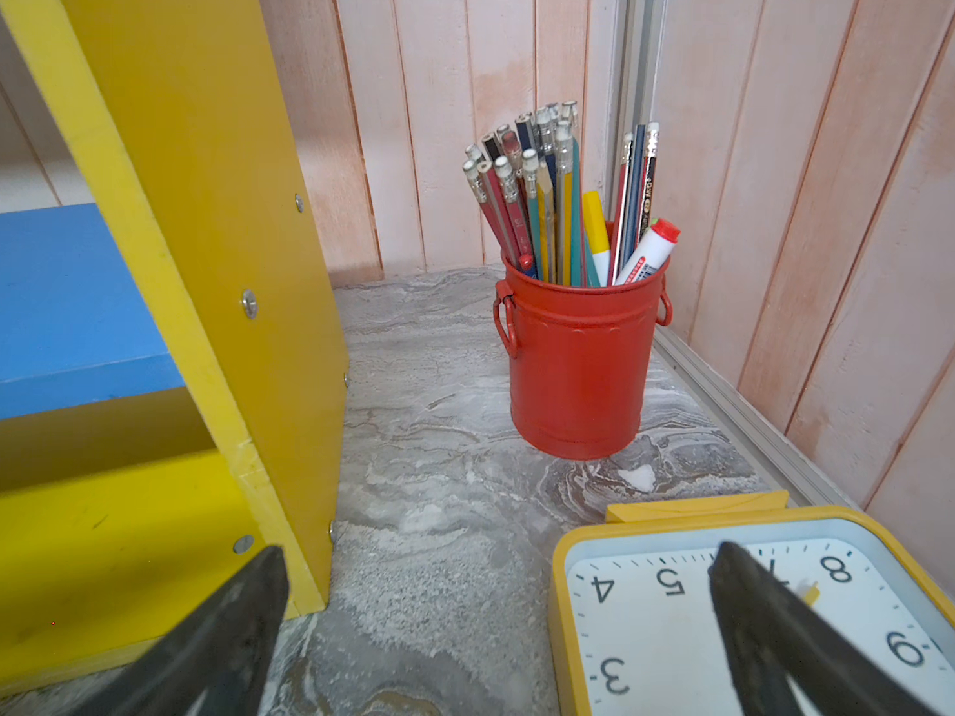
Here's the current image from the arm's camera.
Left or right: which way must the jaws travel to line up with the red pencil cup?
right

For the fingertips to meet the blue board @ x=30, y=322, what sideways, vertical and forward/back shift is required?
left 17.6 cm; up 1.7 cm; forward 7.9 cm

What's the remaining forward stroke to the red pencil cup?
14.4 cm

Could you work out how far sideways the hand has to go to line up with the yellow clock?
right 5.1 cm

if the hand moves 2 cm straight ahead, does it still fall short of the yellow clock
yes

How much should the hand move up or down, in its own frame, to line up with the yellow clock?
down 8.8 cm

